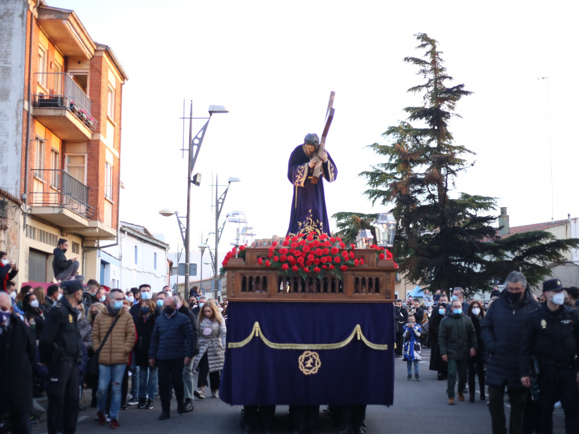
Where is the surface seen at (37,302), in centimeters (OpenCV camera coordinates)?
(-385, 130, 1218)

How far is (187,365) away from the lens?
13249mm

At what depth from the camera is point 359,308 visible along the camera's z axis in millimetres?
10430

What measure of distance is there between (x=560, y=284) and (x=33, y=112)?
68.1ft

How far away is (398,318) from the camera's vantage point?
22.5 meters

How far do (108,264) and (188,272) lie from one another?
16.6 m

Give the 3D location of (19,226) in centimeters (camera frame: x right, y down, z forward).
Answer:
(-817, 28, 2408)

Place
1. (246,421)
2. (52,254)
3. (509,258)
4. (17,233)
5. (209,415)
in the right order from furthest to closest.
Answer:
(509,258)
(52,254)
(17,233)
(209,415)
(246,421)

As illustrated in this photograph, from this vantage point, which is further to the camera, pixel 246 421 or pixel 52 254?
pixel 52 254

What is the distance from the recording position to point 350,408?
34.4 ft

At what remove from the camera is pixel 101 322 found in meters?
12.0

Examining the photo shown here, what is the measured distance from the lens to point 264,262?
10.3 metres

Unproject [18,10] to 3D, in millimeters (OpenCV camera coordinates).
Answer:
(-8583, -6551, 25217)

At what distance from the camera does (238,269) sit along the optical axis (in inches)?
408

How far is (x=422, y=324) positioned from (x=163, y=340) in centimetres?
1443

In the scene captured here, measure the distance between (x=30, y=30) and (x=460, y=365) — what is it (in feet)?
58.5

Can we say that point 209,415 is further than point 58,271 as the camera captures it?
No

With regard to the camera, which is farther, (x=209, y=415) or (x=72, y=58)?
(x=72, y=58)

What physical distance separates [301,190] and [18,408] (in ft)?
16.7

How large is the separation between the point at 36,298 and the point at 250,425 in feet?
13.8

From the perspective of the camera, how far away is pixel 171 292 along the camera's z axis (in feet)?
47.5

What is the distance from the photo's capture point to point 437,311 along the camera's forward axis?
19.1 meters

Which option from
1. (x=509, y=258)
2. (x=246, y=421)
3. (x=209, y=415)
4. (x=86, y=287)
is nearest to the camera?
(x=246, y=421)
